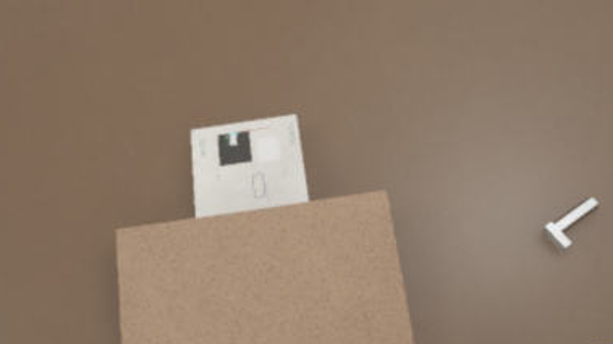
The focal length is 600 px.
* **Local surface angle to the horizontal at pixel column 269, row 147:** 0 degrees
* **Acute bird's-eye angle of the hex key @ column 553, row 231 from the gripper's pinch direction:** 33 degrees
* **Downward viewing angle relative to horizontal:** 62 degrees
